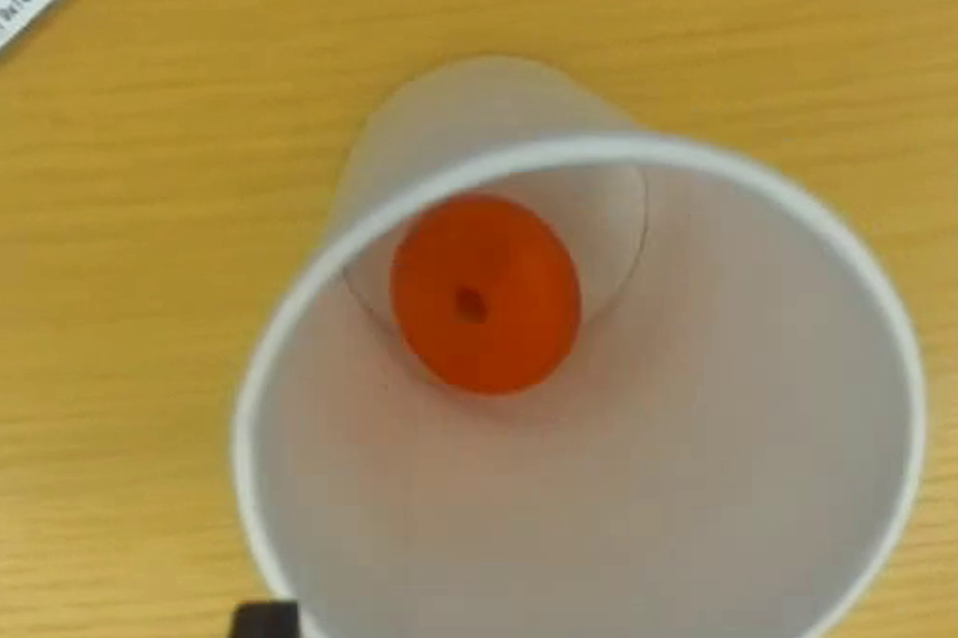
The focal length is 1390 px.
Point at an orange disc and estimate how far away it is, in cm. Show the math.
Pixel: (500, 311)
Opposite edges: (395, 317), (575, 272)
Size in the image = √((575 − 395)² + (317 − 272)²) = 186 px
Physical size ≈ 3.6 cm
Depth = focal length × physical size / size in the image = 1390 × 3.6 / 186 = 26.9 cm
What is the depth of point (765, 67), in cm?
26.4
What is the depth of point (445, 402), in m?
0.272
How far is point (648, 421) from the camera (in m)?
0.245
